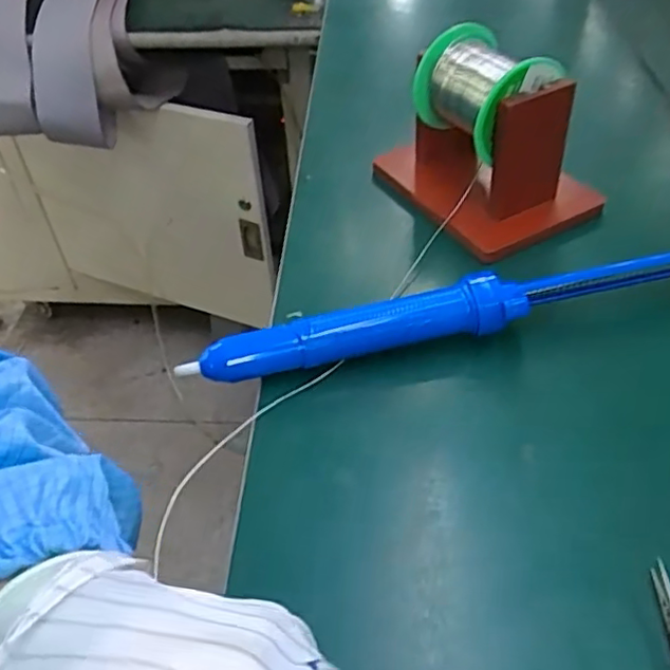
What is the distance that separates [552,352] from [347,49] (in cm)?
58.1

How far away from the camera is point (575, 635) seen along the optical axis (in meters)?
0.261

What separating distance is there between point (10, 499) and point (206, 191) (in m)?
0.814

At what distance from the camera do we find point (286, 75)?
3.303 feet

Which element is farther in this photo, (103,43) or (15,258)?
(15,258)

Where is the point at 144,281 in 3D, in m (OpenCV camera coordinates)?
(-0.349, -0.098, 1.226)

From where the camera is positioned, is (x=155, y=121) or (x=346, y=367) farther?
(x=155, y=121)

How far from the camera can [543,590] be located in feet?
0.905

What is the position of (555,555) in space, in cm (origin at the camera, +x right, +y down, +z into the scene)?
(9.4, 9.4, 28.6)

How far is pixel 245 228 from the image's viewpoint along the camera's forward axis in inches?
40.81

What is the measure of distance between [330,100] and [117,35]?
305 mm

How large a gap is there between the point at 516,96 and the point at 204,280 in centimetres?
81.3

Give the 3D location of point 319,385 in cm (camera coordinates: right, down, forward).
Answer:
(-0.8, 2.7, 35.7)

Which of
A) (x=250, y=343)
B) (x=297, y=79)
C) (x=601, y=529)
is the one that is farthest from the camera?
(x=297, y=79)

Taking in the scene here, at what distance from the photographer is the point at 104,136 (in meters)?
0.965

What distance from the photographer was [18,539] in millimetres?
230

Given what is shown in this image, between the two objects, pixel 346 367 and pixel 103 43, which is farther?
pixel 103 43

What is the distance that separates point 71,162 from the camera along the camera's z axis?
1017 mm

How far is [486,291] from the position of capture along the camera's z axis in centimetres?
36.2

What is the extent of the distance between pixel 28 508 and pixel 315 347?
16.5 centimetres

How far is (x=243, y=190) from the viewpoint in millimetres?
993

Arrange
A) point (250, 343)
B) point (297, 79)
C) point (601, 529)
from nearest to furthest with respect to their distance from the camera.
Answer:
point (601, 529) < point (250, 343) < point (297, 79)

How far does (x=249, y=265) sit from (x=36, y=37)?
434 mm
